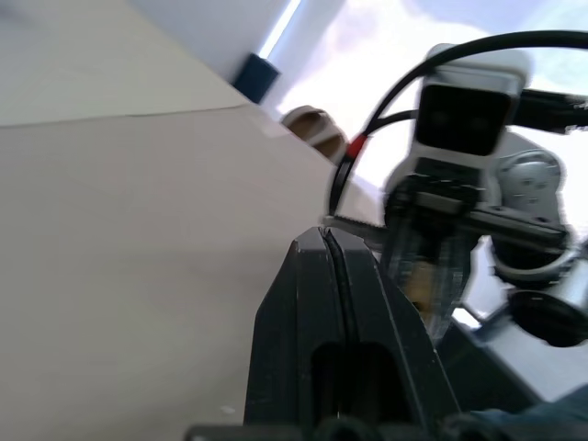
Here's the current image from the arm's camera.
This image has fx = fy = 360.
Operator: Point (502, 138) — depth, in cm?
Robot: It's about 16.9 cm away.
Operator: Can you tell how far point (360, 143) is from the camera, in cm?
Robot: Roughly 21.4 cm.
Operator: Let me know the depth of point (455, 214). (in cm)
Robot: Looks like 17.7 cm.
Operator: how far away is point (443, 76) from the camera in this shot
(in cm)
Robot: Looks like 16.0 cm.
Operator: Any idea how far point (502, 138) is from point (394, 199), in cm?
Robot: I'd say 5.8 cm.
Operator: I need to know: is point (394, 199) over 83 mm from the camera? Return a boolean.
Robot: true
